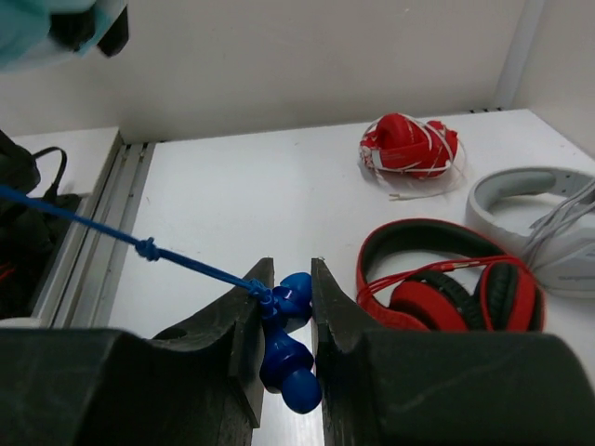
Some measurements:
Q1. Give the pixel coordinates of the red-and-black headphones. If something is missing from the image, reply 'none'.
A1. (423, 301)

Q2. i need the depth for the spot at (120, 322)
A rough figure will do. Say it as you would aloud.
A2. three hundred seventy-four millimetres

Q3. For the log: distance between the spot at (128, 136) and the white headphones at (525, 184)? A rough figure will do. Say it as you would aloud. If something is missing from the image, reply 'none'.
A3. six hundred fifty-four millimetres

